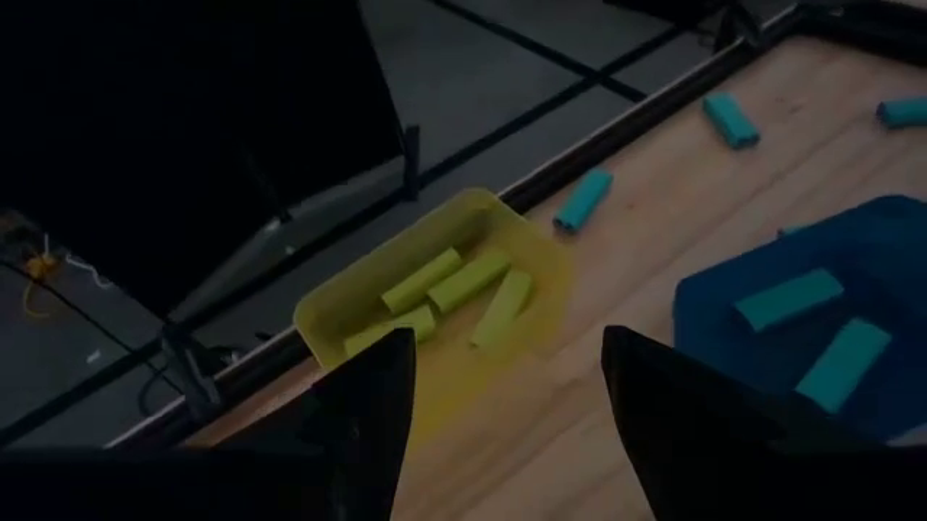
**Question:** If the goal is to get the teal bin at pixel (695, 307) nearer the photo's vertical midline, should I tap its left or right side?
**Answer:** right

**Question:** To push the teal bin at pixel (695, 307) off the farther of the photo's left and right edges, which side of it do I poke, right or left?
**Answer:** right

